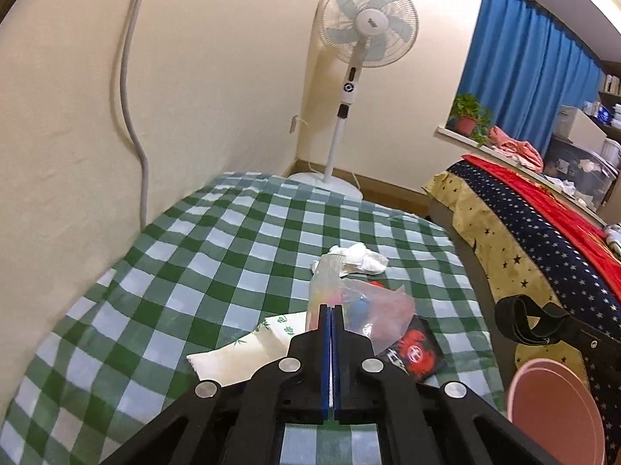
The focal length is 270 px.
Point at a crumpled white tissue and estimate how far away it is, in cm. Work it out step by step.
Pixel: (361, 260)
Edges: (357, 242), (359, 273)
Span in the image = sqrt((359 - 357)^2 + (273 - 242)^2) = 31 px
Real span ≈ 4.1 cm
Depth = focal length * real span / span in the image = 270 * 4.1 / 31 = 35.7 cm
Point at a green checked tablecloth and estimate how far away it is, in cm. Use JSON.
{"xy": [201, 244], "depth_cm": 30.4}
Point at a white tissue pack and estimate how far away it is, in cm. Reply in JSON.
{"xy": [244, 349], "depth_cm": 21.4}
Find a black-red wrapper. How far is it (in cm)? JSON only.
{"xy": [418, 350], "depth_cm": 24.0}
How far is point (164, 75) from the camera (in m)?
0.231
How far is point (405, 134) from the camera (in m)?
1.381
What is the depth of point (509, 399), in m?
0.220
